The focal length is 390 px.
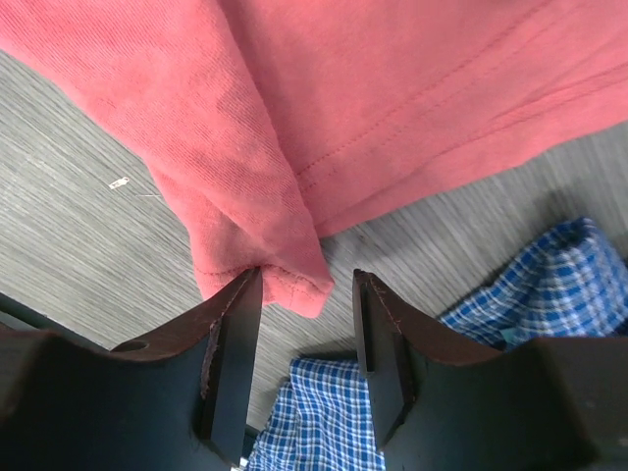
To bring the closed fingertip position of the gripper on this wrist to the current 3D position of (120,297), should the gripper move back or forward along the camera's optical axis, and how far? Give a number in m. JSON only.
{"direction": "forward", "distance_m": 0.028}

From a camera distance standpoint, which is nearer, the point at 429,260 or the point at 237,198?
the point at 237,198

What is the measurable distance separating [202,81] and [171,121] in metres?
0.014

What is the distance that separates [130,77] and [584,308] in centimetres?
15.5

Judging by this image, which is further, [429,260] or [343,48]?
[429,260]

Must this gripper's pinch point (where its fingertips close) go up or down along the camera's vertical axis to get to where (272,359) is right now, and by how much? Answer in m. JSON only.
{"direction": "down", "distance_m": 0.049}

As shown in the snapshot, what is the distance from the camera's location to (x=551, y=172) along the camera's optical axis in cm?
13.2

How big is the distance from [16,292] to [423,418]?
0.194 meters

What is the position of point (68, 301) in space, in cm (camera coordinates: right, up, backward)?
(-11.7, -3.2, -18.0)

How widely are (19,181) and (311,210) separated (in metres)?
0.107

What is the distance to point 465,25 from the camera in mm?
102

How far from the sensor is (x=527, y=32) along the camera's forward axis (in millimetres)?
102

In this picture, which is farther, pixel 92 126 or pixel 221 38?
pixel 92 126

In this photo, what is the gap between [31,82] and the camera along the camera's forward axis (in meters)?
0.116

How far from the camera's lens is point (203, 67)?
3.81 inches

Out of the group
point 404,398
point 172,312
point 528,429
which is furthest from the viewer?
point 172,312

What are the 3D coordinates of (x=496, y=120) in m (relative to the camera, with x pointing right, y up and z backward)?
(0.056, 0.036, -0.119)

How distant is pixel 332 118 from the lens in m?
0.119

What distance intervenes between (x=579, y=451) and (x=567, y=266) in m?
0.113

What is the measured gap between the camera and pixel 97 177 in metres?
0.137

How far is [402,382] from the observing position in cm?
7.3

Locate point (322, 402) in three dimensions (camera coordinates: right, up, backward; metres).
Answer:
(0.003, -0.085, -0.194)

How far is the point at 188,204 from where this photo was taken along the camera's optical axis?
12.5cm

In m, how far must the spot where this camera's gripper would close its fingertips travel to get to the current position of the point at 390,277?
0.038

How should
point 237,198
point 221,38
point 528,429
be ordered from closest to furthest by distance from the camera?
point 528,429 < point 221,38 < point 237,198

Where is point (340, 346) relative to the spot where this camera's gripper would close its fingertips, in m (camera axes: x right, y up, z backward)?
(0.016, -0.040, -0.049)

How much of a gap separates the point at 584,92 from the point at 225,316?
0.398ft
